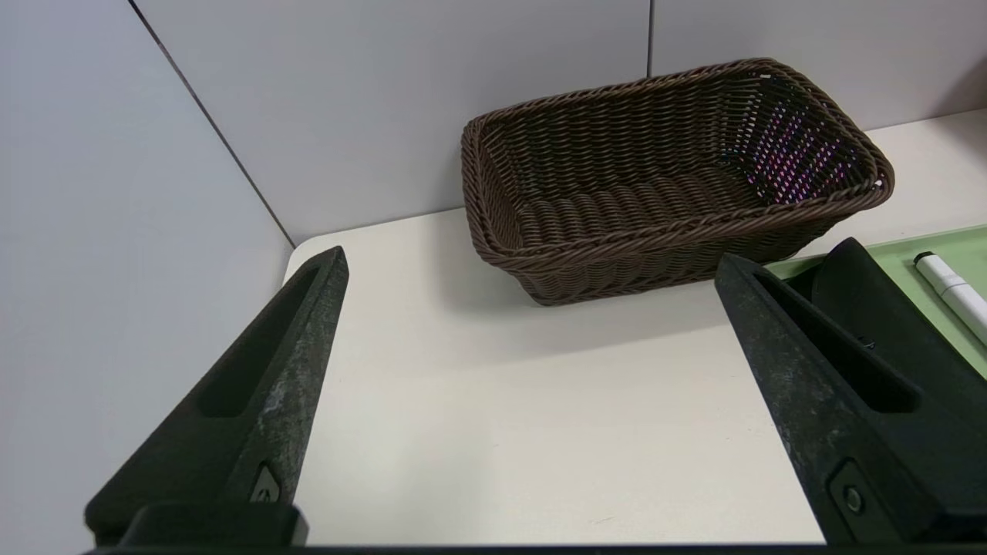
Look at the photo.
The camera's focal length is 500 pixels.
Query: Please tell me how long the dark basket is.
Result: 299 mm.
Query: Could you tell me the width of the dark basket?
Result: I'd estimate 191 mm.
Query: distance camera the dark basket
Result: It's 338 mm away.
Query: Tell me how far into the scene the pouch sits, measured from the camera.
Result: 350 mm.
